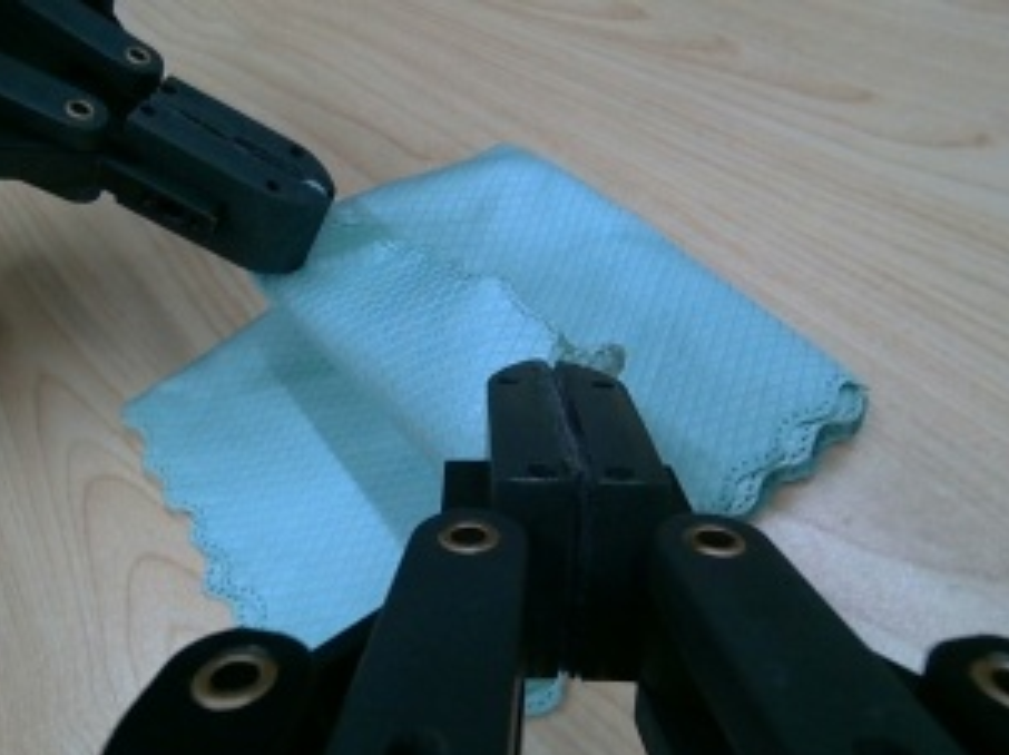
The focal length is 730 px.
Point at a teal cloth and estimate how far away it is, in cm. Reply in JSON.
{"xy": [359, 369], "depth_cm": 14.8}
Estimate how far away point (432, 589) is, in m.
0.064
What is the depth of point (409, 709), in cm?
5.1
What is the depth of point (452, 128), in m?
0.233
